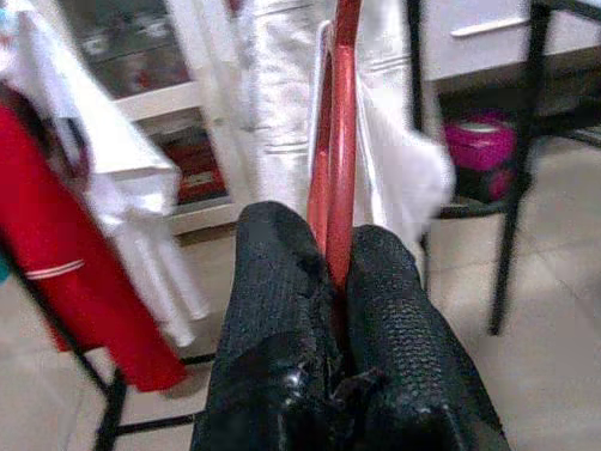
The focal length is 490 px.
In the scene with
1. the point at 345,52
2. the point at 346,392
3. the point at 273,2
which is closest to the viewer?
the point at 346,392

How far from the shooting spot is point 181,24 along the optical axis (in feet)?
3.43

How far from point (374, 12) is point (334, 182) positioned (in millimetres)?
584

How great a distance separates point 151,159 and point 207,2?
2.180 ft

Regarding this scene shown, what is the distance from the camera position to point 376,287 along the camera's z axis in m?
0.07

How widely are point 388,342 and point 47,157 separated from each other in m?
0.60

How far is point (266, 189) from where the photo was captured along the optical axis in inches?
20.46

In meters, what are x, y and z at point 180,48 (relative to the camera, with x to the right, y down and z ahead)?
(-0.281, -0.413, 1.088)

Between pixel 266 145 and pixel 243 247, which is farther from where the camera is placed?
pixel 266 145

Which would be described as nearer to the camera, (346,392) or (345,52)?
(346,392)

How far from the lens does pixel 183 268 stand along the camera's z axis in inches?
26.82

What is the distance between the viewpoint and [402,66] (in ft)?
2.09

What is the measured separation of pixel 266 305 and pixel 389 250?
0.03 m

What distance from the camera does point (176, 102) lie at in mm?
1147

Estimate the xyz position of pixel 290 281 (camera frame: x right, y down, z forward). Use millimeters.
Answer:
(-2, 8, 68)

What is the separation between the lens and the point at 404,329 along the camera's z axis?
64 mm

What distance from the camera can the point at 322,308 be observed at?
0.07 metres

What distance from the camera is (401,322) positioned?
6.5 cm

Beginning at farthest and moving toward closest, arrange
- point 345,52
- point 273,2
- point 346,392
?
point 273,2, point 345,52, point 346,392

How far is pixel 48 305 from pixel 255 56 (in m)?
0.60

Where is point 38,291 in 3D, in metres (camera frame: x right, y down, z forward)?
(-0.447, 0.112, 0.812)

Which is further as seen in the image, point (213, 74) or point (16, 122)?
point (213, 74)

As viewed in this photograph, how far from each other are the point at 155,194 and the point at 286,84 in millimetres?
191
